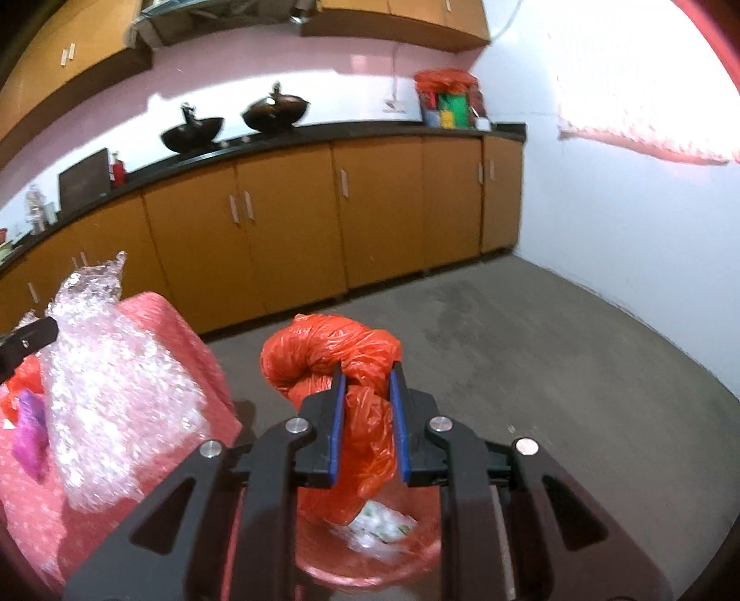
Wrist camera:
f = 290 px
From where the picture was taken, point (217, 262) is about 38.6 inches away.
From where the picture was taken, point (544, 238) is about 55.8 inches away.
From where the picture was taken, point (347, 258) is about 47.7 inches away.
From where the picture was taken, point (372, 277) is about 51.6 inches away.
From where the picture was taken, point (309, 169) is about 38.4 inches away.
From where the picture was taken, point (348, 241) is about 46.3 inches away.
